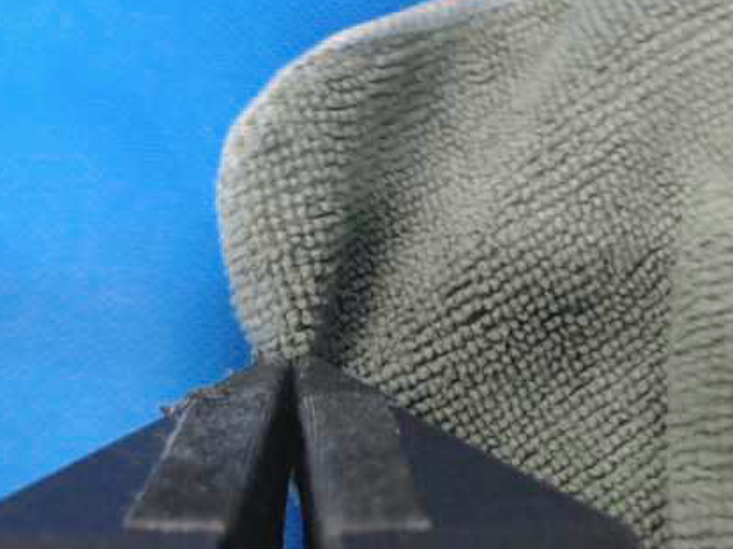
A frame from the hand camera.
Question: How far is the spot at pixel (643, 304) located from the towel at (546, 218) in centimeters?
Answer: 2.0

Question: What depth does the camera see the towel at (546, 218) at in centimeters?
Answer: 17.6

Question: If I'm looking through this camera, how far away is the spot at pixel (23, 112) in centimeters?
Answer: 19.1

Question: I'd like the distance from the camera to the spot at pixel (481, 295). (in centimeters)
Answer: 17.4

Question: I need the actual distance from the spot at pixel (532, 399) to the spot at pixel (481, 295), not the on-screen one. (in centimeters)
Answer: 1.8

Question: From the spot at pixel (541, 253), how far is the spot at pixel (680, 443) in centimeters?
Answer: 3.6

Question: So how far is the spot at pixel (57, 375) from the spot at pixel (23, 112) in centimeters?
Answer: 4.5

